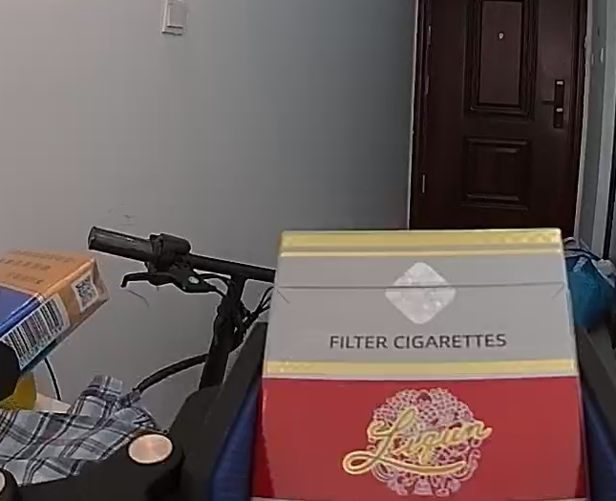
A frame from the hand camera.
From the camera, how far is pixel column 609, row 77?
About 283.3 cm
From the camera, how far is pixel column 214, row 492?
About 7.8 cm
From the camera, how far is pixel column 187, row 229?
About 162.8 cm
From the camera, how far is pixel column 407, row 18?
About 370.6 cm
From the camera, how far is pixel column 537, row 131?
About 385.2 cm
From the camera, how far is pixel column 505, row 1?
About 369.9 cm
